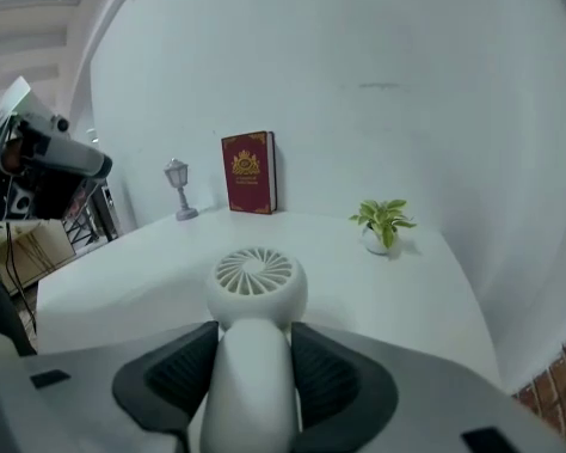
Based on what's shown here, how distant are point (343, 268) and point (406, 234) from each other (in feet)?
0.637

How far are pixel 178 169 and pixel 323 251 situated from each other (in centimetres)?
45.4

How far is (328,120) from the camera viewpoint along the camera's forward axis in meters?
0.382

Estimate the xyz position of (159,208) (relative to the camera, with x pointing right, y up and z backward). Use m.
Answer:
(-0.673, 0.101, -0.848)

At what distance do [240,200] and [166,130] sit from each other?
0.487m

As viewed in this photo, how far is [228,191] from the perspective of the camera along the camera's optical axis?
534 mm

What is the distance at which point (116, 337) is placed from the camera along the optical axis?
150mm

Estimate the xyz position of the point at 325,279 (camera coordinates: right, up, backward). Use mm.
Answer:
(62, -75, -254)

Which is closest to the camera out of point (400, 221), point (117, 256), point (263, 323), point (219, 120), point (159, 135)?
point (263, 323)

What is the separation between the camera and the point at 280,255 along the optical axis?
0.121 metres

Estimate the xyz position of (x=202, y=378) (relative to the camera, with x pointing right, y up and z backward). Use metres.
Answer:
(-0.041, -0.082, -0.073)

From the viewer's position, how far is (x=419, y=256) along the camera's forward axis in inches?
11.11

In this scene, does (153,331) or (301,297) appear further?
(153,331)

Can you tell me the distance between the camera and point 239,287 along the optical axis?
103 millimetres

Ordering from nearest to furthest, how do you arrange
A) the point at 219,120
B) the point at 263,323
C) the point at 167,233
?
1. the point at 263,323
2. the point at 167,233
3. the point at 219,120

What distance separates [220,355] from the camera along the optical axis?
0.080 metres

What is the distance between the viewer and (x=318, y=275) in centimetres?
26.3

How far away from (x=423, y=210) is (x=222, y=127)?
58.9cm

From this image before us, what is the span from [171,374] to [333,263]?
0.876 feet

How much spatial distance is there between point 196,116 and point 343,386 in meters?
0.720

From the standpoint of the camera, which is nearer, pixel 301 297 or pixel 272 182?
pixel 301 297

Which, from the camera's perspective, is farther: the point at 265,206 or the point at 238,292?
the point at 265,206

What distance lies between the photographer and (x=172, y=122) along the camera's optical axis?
1.900ft
